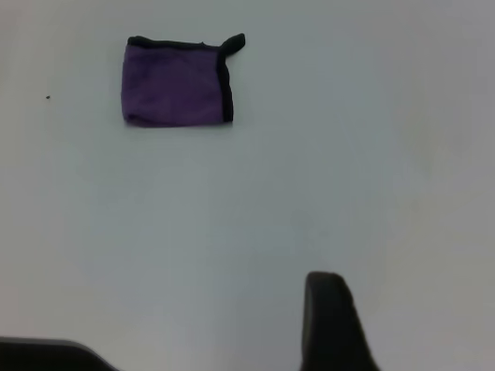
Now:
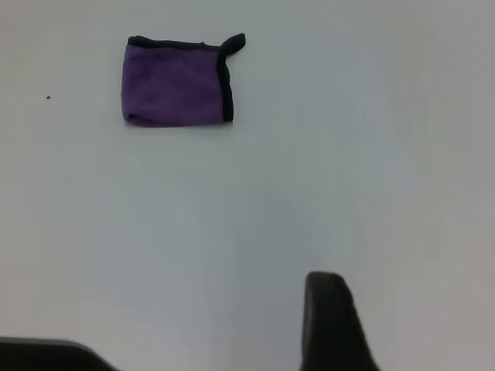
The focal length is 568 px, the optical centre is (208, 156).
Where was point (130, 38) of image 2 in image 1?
[130, 39]
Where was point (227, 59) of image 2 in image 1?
[227, 59]
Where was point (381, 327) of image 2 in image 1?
[381, 328]
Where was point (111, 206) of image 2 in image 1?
[111, 206]
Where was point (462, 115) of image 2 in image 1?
[462, 115]
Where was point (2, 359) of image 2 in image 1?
[2, 360]
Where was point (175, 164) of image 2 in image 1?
[175, 165]
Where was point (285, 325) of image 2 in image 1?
[285, 326]
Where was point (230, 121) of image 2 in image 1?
[230, 121]
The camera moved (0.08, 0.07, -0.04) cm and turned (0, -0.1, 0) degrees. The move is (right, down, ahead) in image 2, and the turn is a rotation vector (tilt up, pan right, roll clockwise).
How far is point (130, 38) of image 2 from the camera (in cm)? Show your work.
In image 1: (130, 39)
Lens distortion: small
Corrected for the turn = (130, 39) rotated by (0, 0.1, 0) degrees = (131, 39)
Parallax in x = 131 − 130 = 1 px, too small to triangulate
Depth ≈ 61.9 cm
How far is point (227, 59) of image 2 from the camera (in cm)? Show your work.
In image 1: (227, 59)
Lens distortion: small
Corrected for the turn = (227, 59) rotated by (0, 0.1, 0) degrees = (228, 59)
Parallax in x = 228 − 227 = 1 px, too small to triangulate
Depth ≈ 62.6 cm
